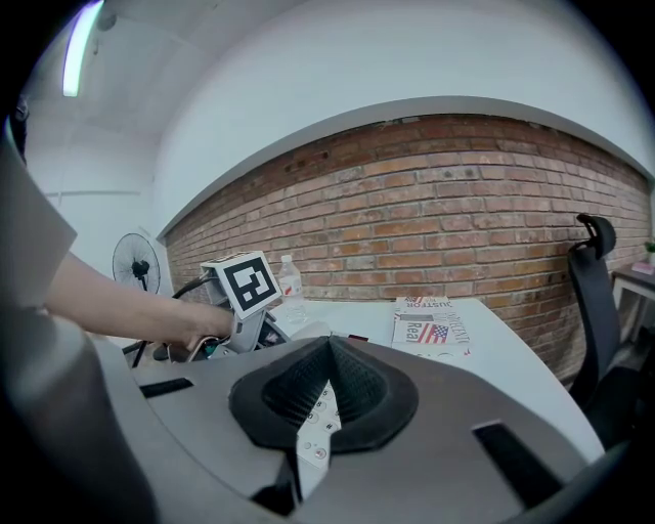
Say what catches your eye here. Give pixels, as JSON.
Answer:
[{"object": "keypad", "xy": [318, 431]}]

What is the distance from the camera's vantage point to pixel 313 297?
694mm

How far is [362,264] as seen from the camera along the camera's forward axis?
0.59 meters

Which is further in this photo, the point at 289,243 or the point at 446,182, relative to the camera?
the point at 289,243

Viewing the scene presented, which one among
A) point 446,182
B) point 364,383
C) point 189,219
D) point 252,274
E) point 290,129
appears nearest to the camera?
point 364,383

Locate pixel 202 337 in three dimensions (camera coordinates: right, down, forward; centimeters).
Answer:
(-14.1, 8.5, 13.3)

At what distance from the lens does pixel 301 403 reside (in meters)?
0.07

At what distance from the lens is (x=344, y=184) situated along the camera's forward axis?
57.0 centimetres

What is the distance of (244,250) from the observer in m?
0.84

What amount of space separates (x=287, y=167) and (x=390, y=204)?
1.648 feet

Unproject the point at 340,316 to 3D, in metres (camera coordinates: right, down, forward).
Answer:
(0.037, 0.191, 0.512)

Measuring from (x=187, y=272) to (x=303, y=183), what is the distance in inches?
61.35

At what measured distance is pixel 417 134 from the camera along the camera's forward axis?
0.43m

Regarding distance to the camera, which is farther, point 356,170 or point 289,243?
point 289,243

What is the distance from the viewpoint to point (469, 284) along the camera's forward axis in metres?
0.44

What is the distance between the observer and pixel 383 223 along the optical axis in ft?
1.77

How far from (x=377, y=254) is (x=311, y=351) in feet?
1.70

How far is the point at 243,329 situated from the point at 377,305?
502 mm
